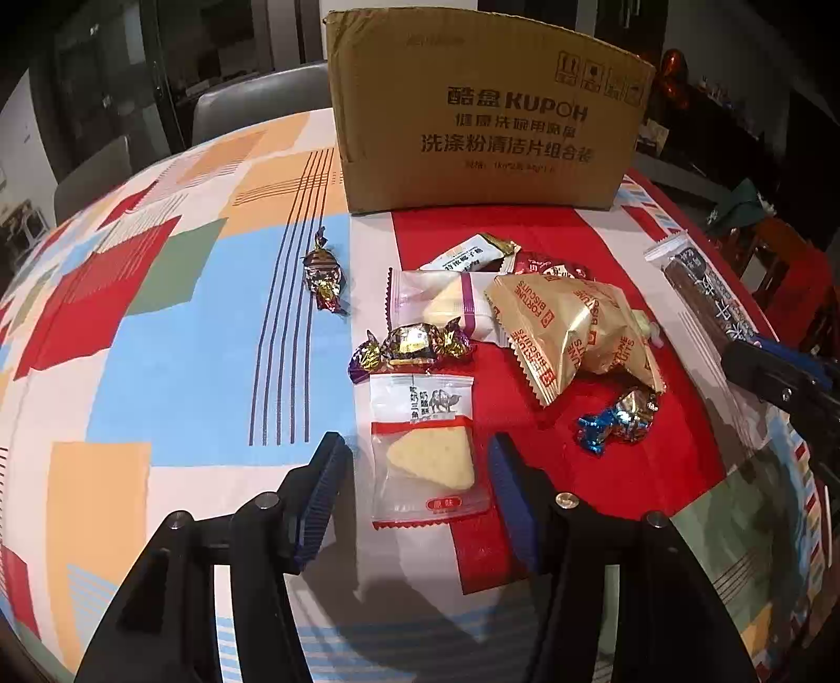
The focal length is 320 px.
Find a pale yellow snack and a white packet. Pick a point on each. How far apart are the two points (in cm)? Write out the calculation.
Pale yellow snack: at (436, 454), depth ≈ 12.0 cm
White packet: at (421, 427), depth ≈ 12.4 cm
Difference in the image plane ≈ 1.1 cm
Depth difference = 12.4 - 12.0 = 0.4 cm
Total distance = sqrt(difference in the image plane^2 + depth difference^2) = sqrt(1.1^2 + 0.4^2) = 1.2 cm
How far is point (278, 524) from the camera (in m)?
0.067
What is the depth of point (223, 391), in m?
0.138
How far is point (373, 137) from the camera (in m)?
0.165
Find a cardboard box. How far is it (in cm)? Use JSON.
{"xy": [453, 105], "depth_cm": 15.1}
